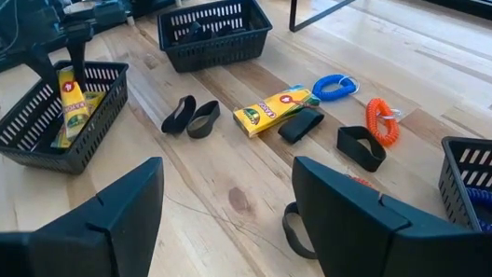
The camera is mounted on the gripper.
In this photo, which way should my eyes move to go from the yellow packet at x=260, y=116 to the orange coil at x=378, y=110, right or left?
Right.

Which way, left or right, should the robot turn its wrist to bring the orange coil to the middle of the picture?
Right.

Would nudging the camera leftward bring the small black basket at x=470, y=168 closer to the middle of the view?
No.

